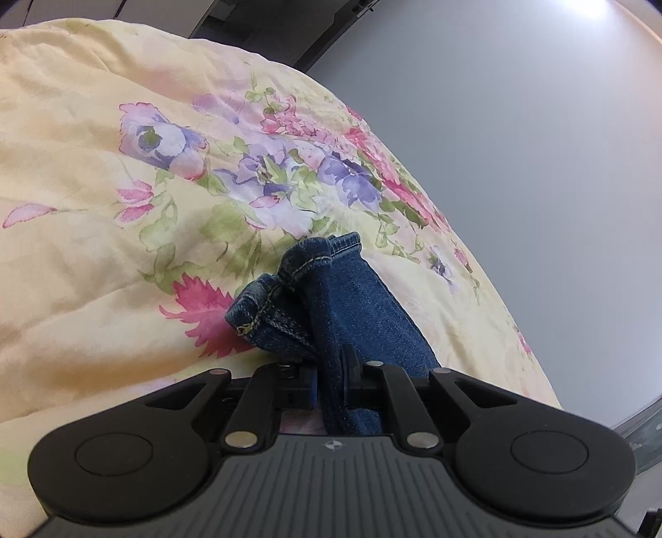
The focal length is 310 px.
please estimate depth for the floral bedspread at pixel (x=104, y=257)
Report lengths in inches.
That's 4.3 inches.
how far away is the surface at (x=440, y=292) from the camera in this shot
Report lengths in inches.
Its depth is about 14.2 inches.
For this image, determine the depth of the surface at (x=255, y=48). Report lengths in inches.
Roughly 65.5 inches from the viewpoint.
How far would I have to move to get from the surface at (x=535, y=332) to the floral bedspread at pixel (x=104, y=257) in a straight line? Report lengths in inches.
That's roughly 76.1 inches.
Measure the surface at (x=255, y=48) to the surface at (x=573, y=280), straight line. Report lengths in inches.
98.3 inches
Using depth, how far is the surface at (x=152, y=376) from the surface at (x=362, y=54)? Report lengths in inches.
roughly 83.0 inches
